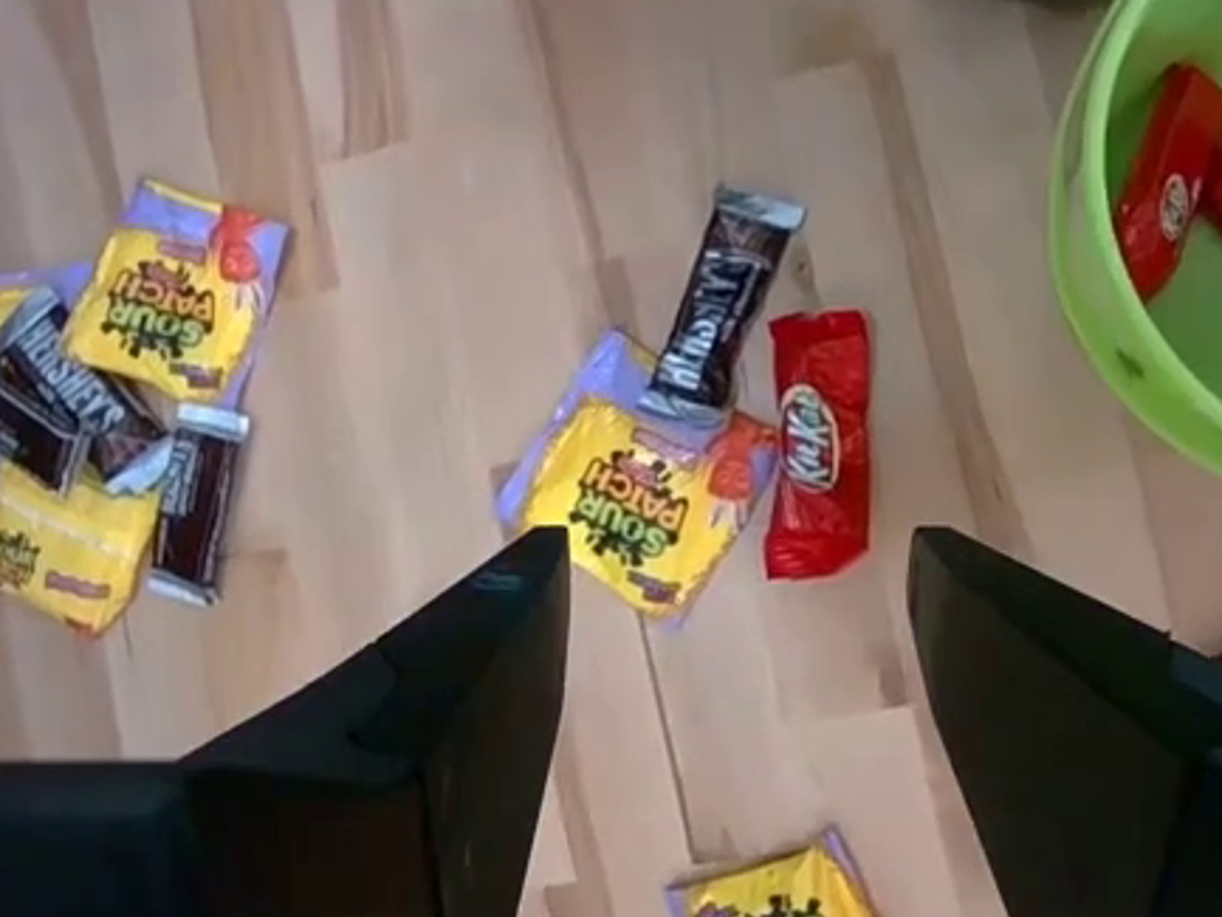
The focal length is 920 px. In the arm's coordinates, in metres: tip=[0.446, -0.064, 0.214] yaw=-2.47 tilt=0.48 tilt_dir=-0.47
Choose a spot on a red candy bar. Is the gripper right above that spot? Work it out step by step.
Red candy bar: pixel (814, 540)
Going straight down, the gripper lands at: (838, 523)
Gap right in the image ~ -0.008 m
Gap up in the image ~ -0.005 m
Image right, in the arm's axes = (cos(yaw), sin(yaw)) = (cos(-2.47), sin(-2.47)) = (-0.783, -0.622)
Image up, in the arm's axes = (-sin(yaw), cos(yaw)) = (0.622, -0.783)
Move = gap right * image right + gap up * image up = -0.008 * (-0.783, -0.622) + (-0.005) * (0.622, -0.783) = (0.003, 0.009) m
New position = tip + move = (0.446, -0.064) + (0.003, 0.009) = (0.449, -0.055) m
Distance to move = sqrt(0.003**2 + 0.009**2) = 0.009 m
Lined up (within 0.02 m)? 0.009 < 0.02, so yes
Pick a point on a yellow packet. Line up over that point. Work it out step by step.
Yellow packet: pixel (176, 303)
Going straight down, the gripper lands at: (838, 523)
Gap right in the image ~ -0.254 m
Gap up in the image ~ 0.083 m
Image right, in the arm's axes = (cos(yaw), sin(yaw)) = (cos(-2.47), sin(-2.47)) = (-0.783, -0.622)
Image up, in the arm's axes = (-sin(yaw), cos(yaw)) = (0.622, -0.783)
Move = gap right * image right + gap up * image up = -0.254 * (-0.783, -0.622) + 0.083 * (0.622, -0.783) = (0.251, 0.093) m
New position = tip + move = (0.446, -0.064) + (0.251, 0.093) = (0.697, 0.029) m
Distance to move = sqrt(0.251**2 + 0.093**2) = 0.268 m
Lined up to begin with (within 0.02 m)? 0.268 >= 0.02, so no
